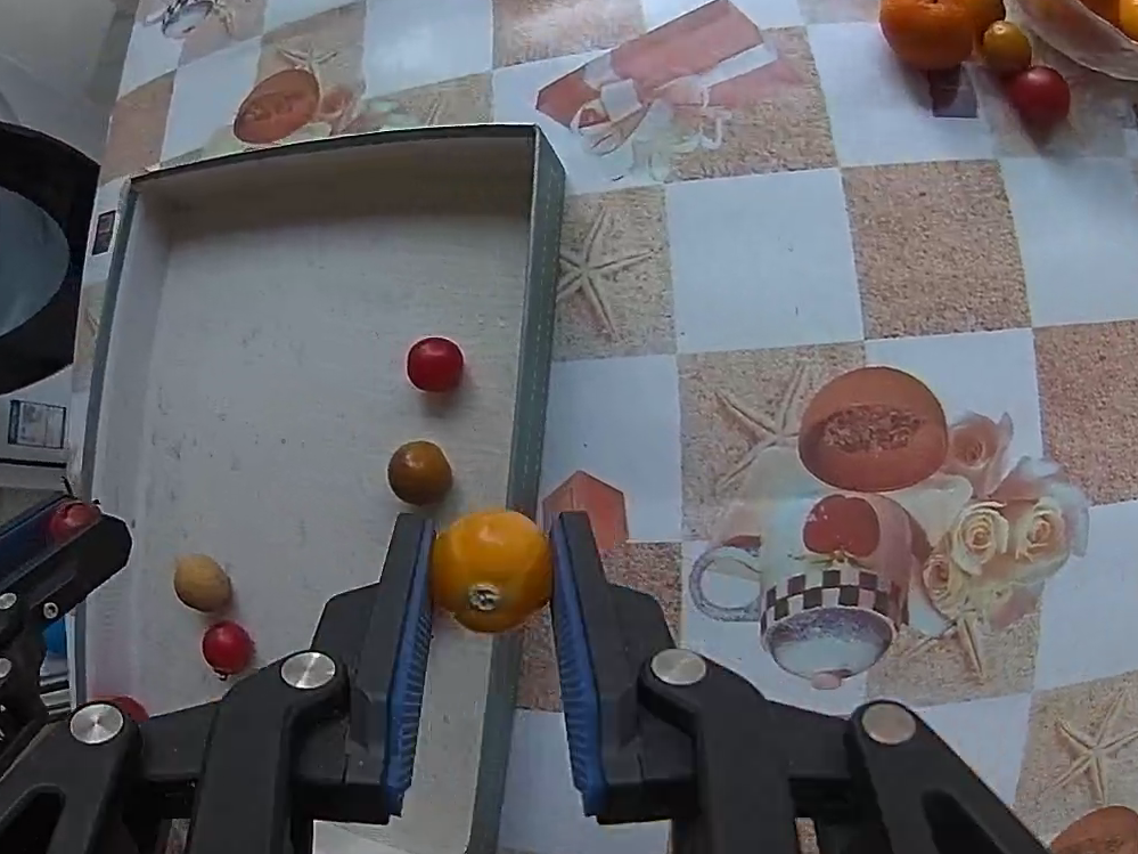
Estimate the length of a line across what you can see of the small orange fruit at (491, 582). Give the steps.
True span ≈ 2.2 cm
Edges: (491, 507), (491, 634)
Apparent span = 634 - 507 = 127 px
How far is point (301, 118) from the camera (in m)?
0.316
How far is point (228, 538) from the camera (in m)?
0.286
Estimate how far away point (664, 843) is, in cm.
20.5
